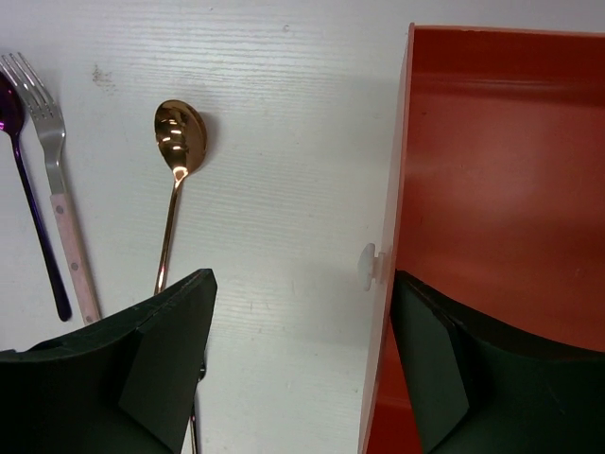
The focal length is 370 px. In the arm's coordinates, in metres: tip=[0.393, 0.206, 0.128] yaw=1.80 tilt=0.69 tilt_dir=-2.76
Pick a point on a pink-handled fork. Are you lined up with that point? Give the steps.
Pink-handled fork: at (52, 161)
Going straight down, the gripper lands at: (323, 225)
Offset right in the image ≈ -0.208 m
Offset up in the image ≈ 0.049 m
Image right, in the arm's axes = (cos(yaw), sin(yaw)) = (cos(1.80), sin(1.80)) = (-0.227, 0.974)
Image up, in the arm's axes = (-sin(yaw), cos(yaw)) = (-0.974, -0.227)
Move = offset right × image right + offset up × image up = -0.208 × (-0.227, 0.974) + 0.049 × (-0.974, -0.227) = (-0.001, -0.214) m
New position = tip + move = (0.393, 0.206) + (-0.001, -0.214) = (0.392, -0.008) m
Distance to move = √((-0.001)² + (-0.214)²) = 0.214 m
Lined up (within 0.02 m)? 0.214 ≥ 0.02, so no
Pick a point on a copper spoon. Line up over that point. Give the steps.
Copper spoon: at (178, 132)
Going straight down, the gripper lands at: (323, 225)
Offset right in the image ≈ -0.092 m
Offset up in the image ≈ 0.066 m
Image right, in the arm's axes = (cos(yaw), sin(yaw)) = (cos(1.80), sin(1.80)) = (-0.227, 0.974)
Image up, in the arm's axes = (-sin(yaw), cos(yaw)) = (-0.974, -0.227)
Move = offset right × image right + offset up × image up = -0.092 × (-0.227, 0.974) + 0.066 × (-0.974, -0.227) = (-0.043, -0.105) m
New position = tip + move = (0.393, 0.206) + (-0.043, -0.105) = (0.350, 0.101) m
Distance to move = √((-0.043)² + (-0.105)²) = 0.113 m
Already lined up (within 0.02 m)? 0.113 ≥ 0.02, so no
